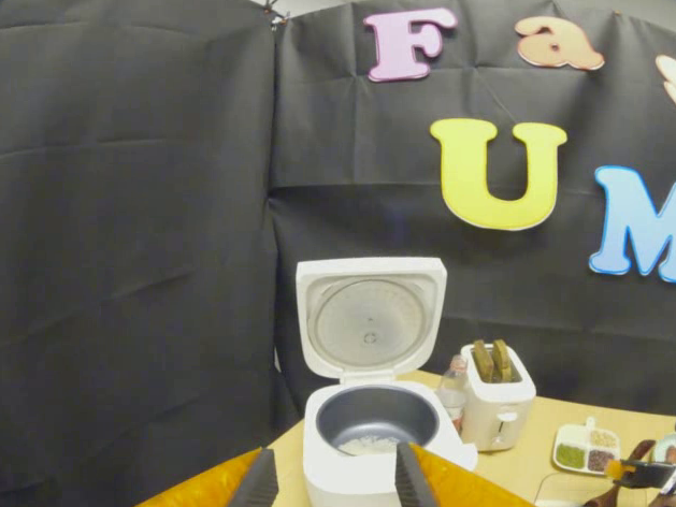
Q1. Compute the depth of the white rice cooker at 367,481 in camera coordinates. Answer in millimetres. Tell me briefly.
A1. I'd estimate 366 mm.

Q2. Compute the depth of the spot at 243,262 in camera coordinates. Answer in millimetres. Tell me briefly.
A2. I'd estimate 1093 mm.

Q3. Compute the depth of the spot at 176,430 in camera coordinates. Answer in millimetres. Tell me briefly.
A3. I'd estimate 816 mm.

